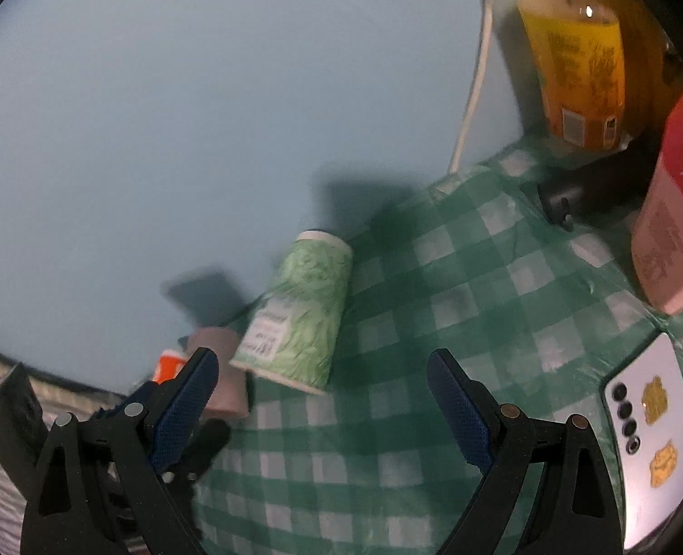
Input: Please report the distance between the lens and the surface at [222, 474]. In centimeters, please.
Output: Approx. 26.7 centimeters.
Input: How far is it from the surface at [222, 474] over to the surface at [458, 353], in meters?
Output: Approx. 0.312 meters.
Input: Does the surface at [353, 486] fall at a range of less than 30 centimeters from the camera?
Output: Yes.
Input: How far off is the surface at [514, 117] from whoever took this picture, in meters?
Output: Approx. 0.201 meters.
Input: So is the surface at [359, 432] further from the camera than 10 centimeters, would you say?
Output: Yes.
